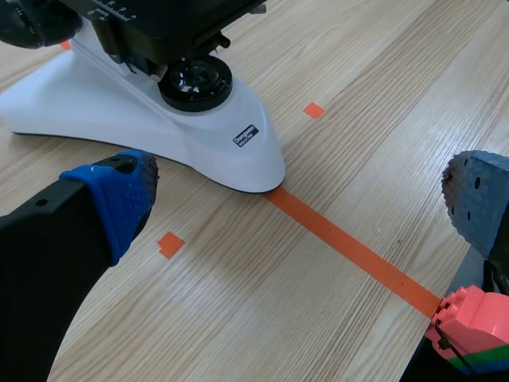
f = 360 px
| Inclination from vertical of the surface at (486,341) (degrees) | 10 |
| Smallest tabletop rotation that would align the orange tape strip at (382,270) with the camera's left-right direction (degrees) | 41 |
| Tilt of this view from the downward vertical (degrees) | 31 |
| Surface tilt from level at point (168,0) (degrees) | 2 |
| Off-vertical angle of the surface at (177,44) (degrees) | 1 |
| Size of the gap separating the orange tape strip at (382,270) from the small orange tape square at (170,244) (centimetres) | 9 |
